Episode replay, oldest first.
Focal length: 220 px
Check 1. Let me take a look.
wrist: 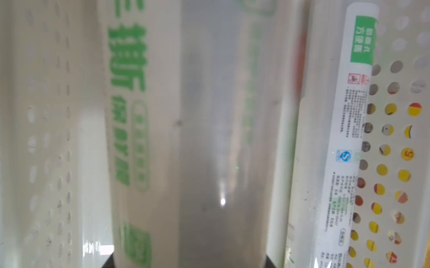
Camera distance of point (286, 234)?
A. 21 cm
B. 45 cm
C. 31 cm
A.
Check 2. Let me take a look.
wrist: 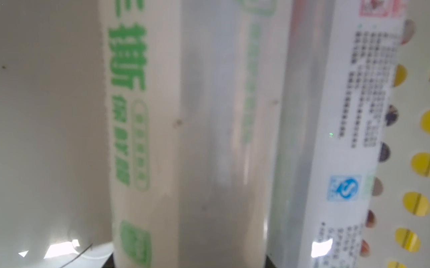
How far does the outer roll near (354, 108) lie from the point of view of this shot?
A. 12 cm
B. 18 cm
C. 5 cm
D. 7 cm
D.
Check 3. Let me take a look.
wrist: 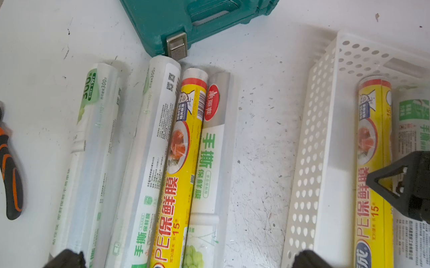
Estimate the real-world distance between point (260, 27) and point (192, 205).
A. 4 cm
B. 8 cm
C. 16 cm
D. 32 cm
D.
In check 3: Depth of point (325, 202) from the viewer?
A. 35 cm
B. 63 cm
A.
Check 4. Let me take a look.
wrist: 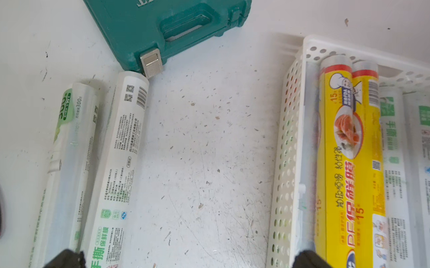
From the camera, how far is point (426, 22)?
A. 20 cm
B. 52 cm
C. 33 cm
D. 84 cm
B.
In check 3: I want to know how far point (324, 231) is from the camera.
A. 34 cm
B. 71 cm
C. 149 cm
A.
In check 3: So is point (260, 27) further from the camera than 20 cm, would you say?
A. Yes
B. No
A.
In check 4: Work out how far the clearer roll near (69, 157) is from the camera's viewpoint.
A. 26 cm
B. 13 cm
A.
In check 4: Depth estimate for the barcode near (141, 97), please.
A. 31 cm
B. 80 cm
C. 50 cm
A.
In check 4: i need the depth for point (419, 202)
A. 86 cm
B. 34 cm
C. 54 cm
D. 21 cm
B.
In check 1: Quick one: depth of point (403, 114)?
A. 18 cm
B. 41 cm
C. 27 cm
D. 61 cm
A.
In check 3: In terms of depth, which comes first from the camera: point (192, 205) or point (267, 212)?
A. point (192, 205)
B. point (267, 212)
A.
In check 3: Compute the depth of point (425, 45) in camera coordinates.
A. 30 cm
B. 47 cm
B.
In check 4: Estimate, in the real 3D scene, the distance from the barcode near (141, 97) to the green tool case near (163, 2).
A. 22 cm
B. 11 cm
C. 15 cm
C.
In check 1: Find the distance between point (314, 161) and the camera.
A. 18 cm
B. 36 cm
A.
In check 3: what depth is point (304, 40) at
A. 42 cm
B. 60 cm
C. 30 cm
A.
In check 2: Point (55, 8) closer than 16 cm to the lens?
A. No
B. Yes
B.
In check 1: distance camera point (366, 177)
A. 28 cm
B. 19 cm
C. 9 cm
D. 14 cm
B.
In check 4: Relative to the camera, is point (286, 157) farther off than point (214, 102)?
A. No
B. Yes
A.
